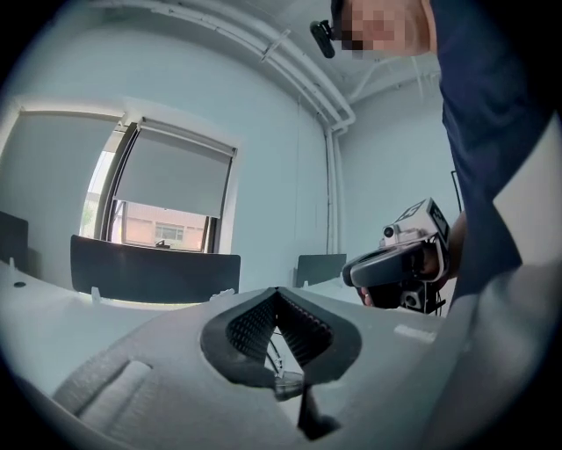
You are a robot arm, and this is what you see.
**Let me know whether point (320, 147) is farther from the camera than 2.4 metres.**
No

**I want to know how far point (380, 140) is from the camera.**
1.33 metres

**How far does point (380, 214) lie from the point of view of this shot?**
1.29 metres

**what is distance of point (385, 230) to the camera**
0.18 metres

